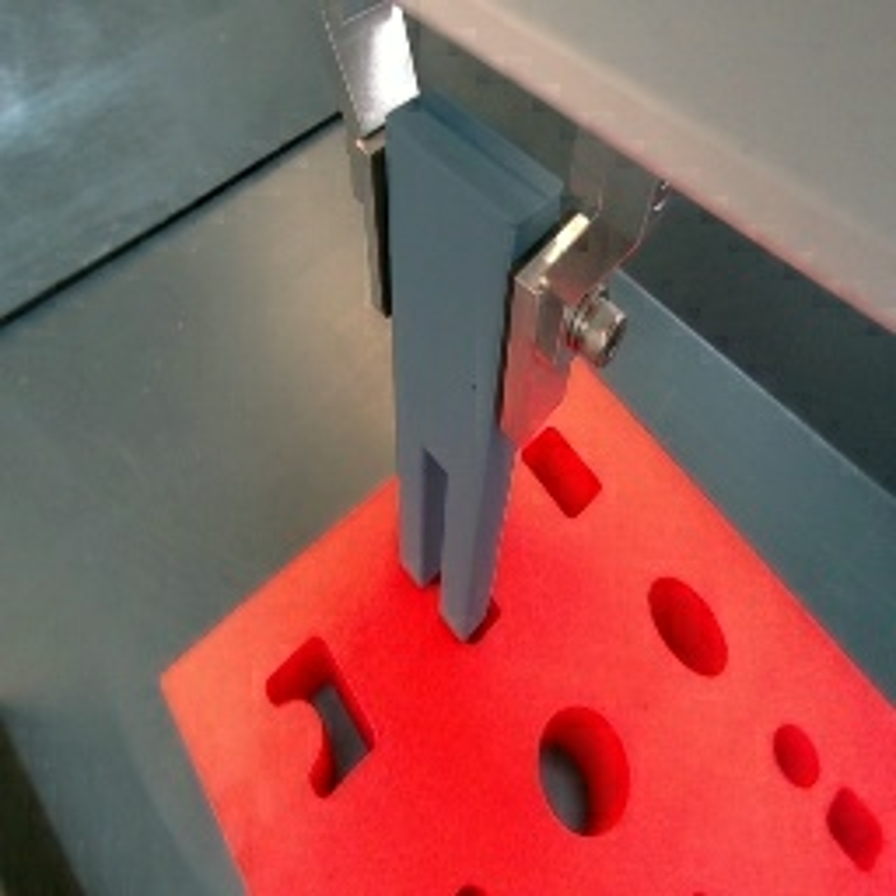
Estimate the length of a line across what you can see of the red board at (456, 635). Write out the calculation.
True size: about 26.3 cm
Edges: (208, 635), (824, 635)
Size in pixels = 824 - 208 = 616 px
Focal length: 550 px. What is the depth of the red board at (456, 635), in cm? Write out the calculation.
Depth = focal length * true size / size in pixels = 550 * 26.3 / 616 = 23.5 cm
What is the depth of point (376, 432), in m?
0.33
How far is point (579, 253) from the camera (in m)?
0.11
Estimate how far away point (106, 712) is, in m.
0.25
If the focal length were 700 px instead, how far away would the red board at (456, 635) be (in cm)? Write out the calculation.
Depth = focal length * true size / size in pixels = 700 * 26.3 / 616 = 29.9 cm
